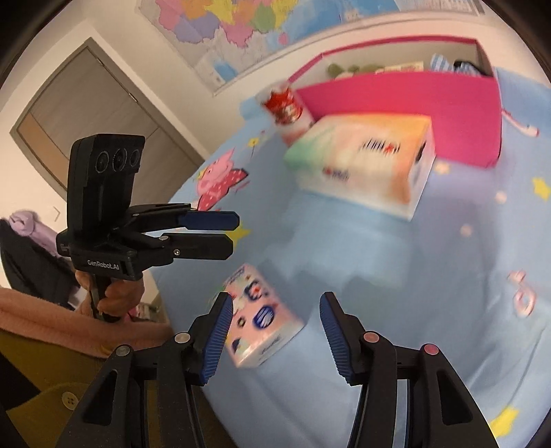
Camera distance of pixel 357,266?
a: 25.6cm b: 15.3cm
b
Tell me the distance from the viewpoint to pixel 216,256.
a: 55.0cm b: 106.6cm c: 28.4cm d: 14.7cm
d
what is distance of pixel 225,368 to the camera
a: 16.2cm b: 10.0cm
a
What is the true 3D distance from pixel 225,368 to pixel 404,253?
a: 17.5cm b: 31.9cm
a
